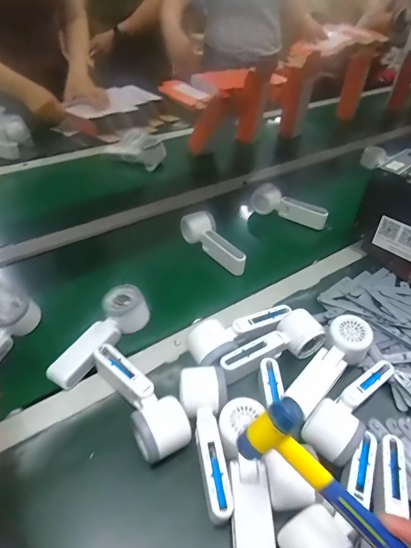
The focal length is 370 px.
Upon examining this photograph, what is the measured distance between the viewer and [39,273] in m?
1.422

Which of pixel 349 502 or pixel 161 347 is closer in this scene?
pixel 349 502

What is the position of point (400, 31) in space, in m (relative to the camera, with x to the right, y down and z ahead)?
(0.943, -1.170, 1.797)

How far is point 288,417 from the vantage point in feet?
0.899

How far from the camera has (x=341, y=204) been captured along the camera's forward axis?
108.7 centimetres

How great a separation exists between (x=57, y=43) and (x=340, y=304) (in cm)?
117.6

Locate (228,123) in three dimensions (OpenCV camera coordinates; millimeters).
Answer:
(67, -445, 1097)

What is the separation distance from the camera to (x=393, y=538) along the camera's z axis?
0.876 ft

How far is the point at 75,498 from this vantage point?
1.306 feet

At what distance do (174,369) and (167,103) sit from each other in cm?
115.7

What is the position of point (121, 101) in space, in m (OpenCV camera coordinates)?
(-0.258, -0.528, 1.140)

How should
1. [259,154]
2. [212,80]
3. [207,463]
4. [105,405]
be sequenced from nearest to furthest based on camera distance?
[207,463] → [105,405] → [259,154] → [212,80]

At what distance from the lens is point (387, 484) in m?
0.385

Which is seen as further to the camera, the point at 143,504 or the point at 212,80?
the point at 212,80

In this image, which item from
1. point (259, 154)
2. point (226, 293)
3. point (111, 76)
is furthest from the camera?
point (111, 76)

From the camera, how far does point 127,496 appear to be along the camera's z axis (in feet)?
1.337

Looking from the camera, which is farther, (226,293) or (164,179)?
(164,179)

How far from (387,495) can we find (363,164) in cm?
87.1

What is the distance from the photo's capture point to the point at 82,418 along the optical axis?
17.88 inches

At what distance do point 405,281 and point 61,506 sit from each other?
628mm

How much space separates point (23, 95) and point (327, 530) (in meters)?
1.150

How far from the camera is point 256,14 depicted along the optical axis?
145.5 cm

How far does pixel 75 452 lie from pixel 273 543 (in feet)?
0.759
